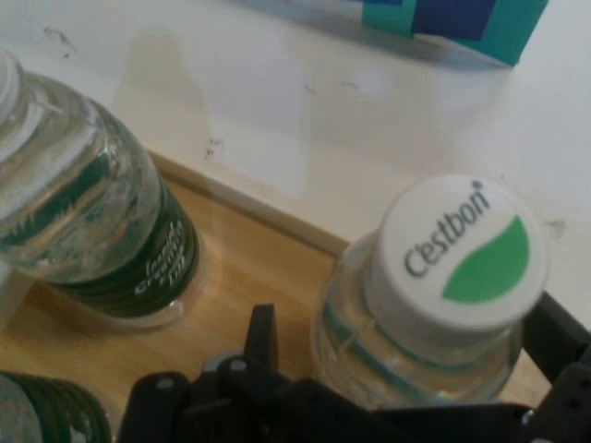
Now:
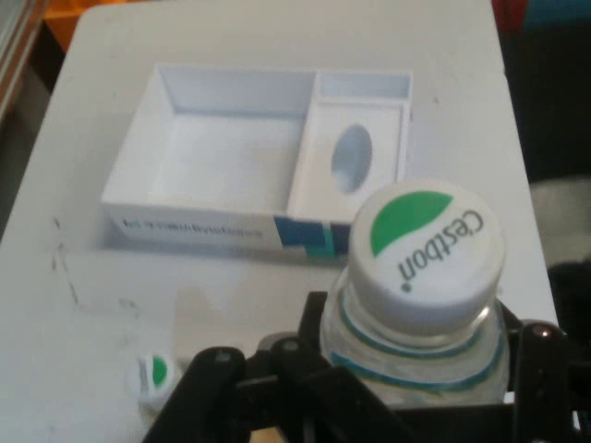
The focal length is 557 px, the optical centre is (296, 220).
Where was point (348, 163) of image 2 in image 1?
out of view
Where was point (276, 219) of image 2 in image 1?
out of view
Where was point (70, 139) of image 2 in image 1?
out of view
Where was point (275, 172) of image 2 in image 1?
out of view
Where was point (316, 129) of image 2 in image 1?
out of view
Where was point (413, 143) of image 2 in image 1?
out of view
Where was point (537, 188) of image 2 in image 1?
out of view
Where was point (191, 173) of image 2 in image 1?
out of view
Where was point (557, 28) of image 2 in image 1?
out of view
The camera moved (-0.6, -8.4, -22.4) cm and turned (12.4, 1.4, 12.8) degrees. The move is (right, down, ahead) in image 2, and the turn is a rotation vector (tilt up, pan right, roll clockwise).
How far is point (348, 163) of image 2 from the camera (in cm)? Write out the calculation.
Match in image 1: out of view, so can't triangulate
Depth by eye: about 59.3 cm
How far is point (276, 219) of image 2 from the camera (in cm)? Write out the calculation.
Match in image 1: out of view, so can't triangulate
Depth by eye: about 54.5 cm
